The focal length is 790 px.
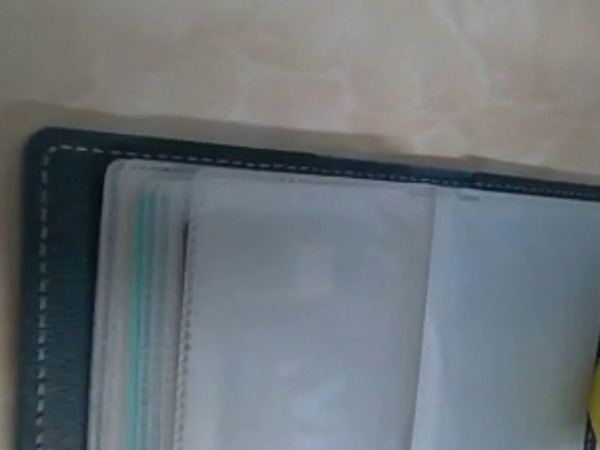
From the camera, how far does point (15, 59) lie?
0.132 metres

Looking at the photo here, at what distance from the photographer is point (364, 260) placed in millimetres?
163

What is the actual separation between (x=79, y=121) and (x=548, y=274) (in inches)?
4.66

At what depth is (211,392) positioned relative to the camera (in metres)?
0.145

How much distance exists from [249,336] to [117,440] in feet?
0.103

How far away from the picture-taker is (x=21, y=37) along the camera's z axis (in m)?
0.132

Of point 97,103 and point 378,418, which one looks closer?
point 97,103

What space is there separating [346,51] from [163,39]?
4.1 cm

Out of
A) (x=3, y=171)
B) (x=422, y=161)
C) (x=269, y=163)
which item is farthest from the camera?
(x=422, y=161)

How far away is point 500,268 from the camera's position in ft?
0.609

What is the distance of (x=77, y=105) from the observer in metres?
0.138

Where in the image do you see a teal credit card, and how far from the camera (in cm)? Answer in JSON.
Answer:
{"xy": [135, 360], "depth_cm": 13.7}

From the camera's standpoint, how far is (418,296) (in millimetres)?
172

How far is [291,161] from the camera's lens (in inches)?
6.33

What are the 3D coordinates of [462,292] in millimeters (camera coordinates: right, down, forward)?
(36, 15, 180)

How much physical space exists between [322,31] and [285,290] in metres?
0.053

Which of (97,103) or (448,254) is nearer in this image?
(97,103)

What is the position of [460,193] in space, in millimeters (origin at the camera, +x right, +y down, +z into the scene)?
(35, -6, 178)

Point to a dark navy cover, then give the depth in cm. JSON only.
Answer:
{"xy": [45, 342], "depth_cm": 13.0}
